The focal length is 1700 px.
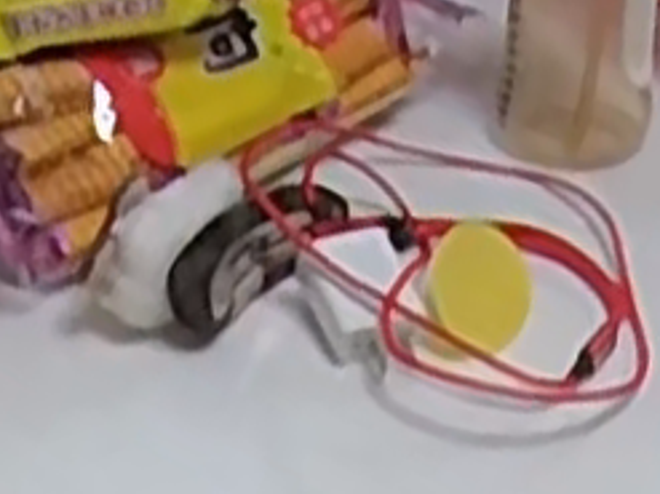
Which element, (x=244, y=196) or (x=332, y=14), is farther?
(x=332, y=14)

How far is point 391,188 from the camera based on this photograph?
76.7 centimetres

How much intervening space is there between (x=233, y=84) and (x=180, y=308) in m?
0.13

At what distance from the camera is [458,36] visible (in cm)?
86.5

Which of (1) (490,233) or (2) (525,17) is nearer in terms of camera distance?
(1) (490,233)

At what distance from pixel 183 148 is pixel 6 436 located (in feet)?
0.49

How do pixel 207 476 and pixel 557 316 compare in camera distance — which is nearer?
pixel 207 476

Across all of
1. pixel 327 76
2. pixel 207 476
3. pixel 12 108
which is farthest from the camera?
pixel 327 76

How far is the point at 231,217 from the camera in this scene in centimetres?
69.1

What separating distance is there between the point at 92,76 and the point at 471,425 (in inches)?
8.87

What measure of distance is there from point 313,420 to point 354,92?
0.654 feet

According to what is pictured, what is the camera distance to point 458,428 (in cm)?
63.7

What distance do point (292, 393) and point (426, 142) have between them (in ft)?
0.60

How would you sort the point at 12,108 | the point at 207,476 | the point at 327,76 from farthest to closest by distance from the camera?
the point at 327,76
the point at 12,108
the point at 207,476

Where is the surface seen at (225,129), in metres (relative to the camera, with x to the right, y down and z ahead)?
(-0.045, -0.052, 0.757)

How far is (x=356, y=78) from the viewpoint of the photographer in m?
0.80

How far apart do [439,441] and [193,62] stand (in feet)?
0.71

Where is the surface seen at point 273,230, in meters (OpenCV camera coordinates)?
(-0.022, -0.007, 0.696)

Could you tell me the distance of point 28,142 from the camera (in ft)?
2.35

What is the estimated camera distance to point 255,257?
699 millimetres

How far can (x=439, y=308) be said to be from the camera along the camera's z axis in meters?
0.71

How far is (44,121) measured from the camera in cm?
72.0

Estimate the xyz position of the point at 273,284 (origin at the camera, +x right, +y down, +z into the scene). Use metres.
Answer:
(-0.023, 0.016, 0.720)
